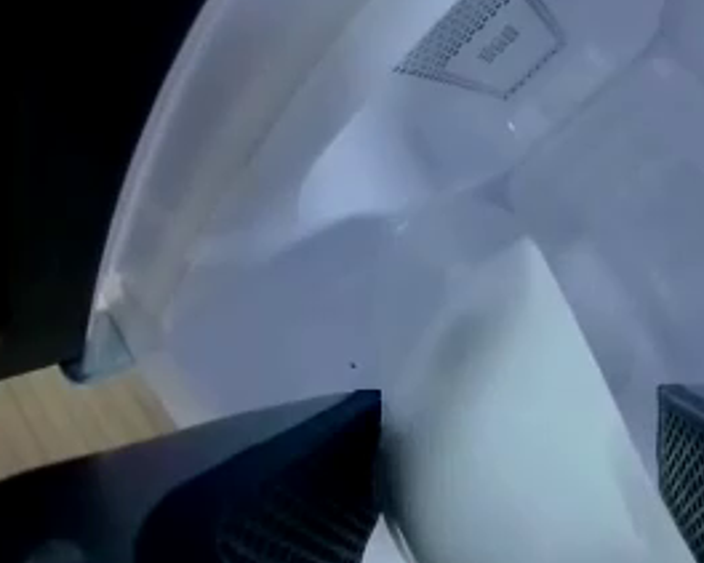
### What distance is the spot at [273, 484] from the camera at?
around 2.7 in

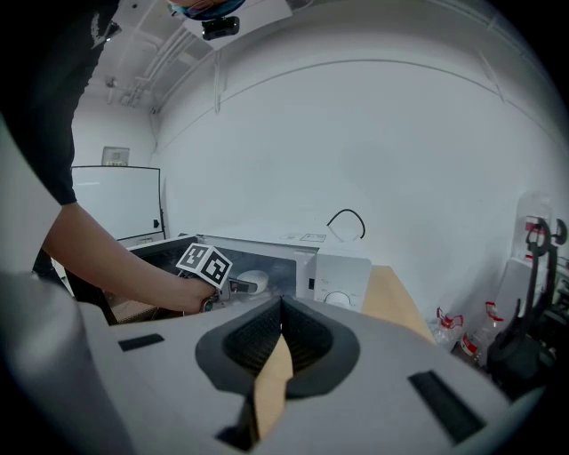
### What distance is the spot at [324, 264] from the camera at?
around 7.3 in

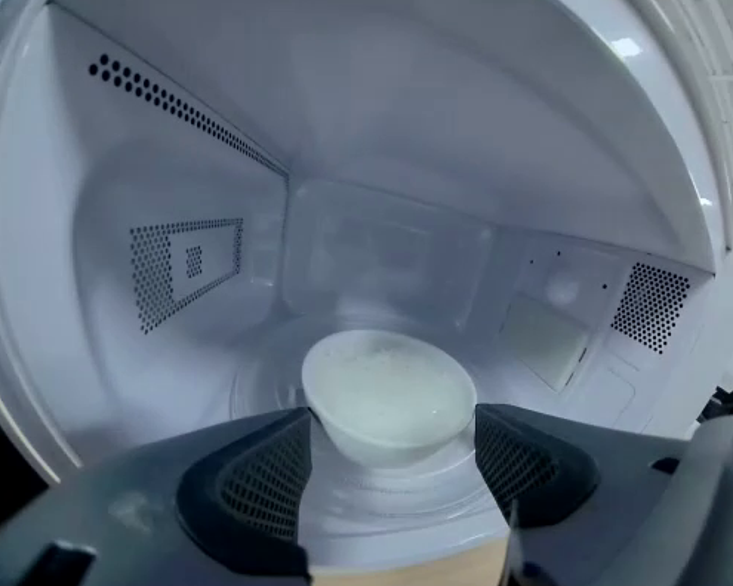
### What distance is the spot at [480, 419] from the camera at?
around 2.9 in

